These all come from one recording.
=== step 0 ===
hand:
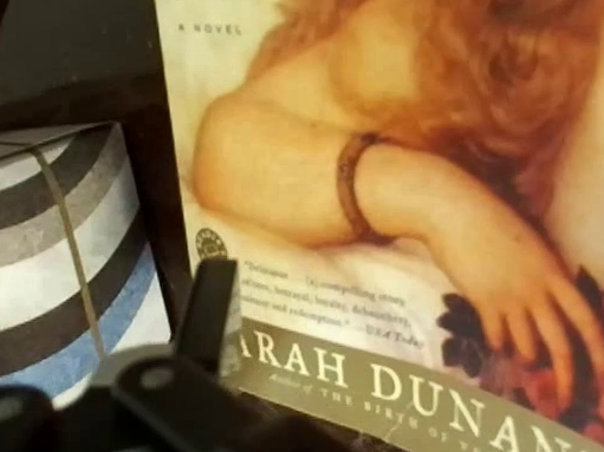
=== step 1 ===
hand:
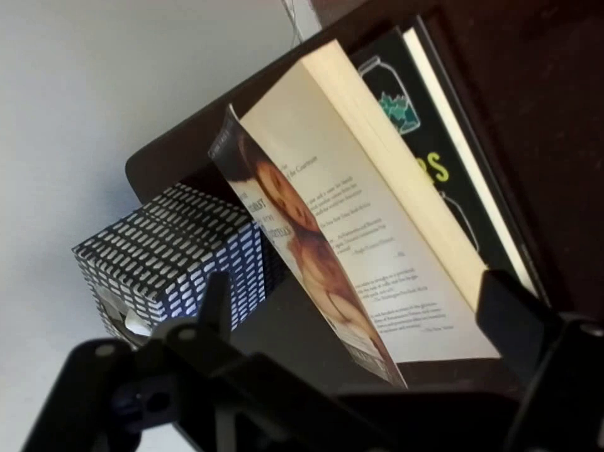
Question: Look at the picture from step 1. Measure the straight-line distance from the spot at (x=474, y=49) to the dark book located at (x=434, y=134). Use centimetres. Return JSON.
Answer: {"result_cm": 4.8}

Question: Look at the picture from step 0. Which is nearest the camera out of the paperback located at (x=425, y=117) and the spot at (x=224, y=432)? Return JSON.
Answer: {"result": "spot at (x=224, y=432)"}

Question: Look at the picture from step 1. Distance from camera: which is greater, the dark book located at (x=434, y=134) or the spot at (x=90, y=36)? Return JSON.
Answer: {"result": "spot at (x=90, y=36)"}

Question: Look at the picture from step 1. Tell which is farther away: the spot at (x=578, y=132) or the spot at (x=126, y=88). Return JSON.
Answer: {"result": "spot at (x=126, y=88)"}

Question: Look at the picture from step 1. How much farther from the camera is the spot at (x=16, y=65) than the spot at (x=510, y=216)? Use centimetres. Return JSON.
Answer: {"result_cm": 38.6}

